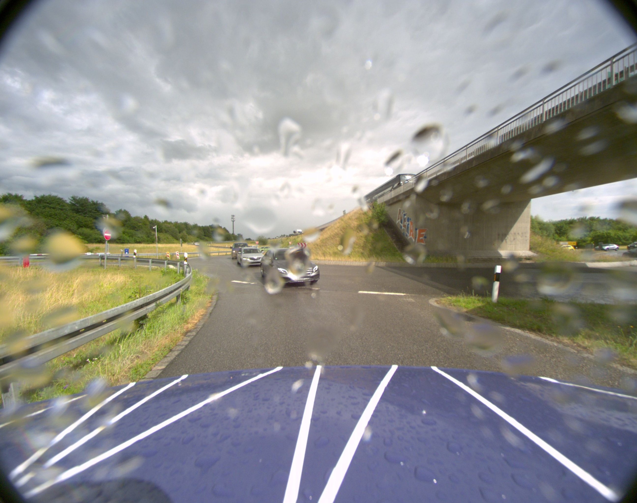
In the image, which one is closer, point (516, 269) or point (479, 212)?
point (516, 269)

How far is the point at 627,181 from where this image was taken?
13.8 meters

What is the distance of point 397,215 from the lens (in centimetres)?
2389

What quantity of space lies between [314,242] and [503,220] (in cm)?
2021

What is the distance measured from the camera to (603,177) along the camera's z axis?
12.6 m

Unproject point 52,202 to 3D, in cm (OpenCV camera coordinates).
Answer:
(-8921, -1738, 7477)

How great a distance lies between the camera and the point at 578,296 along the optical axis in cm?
747

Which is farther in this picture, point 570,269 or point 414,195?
point 414,195

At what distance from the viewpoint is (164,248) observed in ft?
210

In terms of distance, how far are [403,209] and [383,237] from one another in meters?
3.65

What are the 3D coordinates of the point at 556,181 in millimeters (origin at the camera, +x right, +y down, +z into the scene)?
(13886, -4258, 13152)

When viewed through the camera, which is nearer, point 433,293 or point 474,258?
point 433,293

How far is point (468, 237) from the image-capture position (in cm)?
2062

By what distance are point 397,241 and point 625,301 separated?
1501 centimetres

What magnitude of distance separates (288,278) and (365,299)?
118 inches

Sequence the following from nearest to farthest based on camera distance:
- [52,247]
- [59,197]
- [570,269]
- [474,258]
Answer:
[570,269] < [474,258] < [52,247] < [59,197]

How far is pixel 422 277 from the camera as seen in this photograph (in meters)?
11.1

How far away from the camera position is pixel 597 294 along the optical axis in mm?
7539

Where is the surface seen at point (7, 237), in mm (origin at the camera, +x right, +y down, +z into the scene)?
(-41914, -2269, 30081)

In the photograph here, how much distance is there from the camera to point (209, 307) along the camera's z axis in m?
6.56

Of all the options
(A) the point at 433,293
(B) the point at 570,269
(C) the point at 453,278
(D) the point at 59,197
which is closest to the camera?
(A) the point at 433,293

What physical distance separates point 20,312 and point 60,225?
9865 centimetres

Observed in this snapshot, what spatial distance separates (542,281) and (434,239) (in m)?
10.8
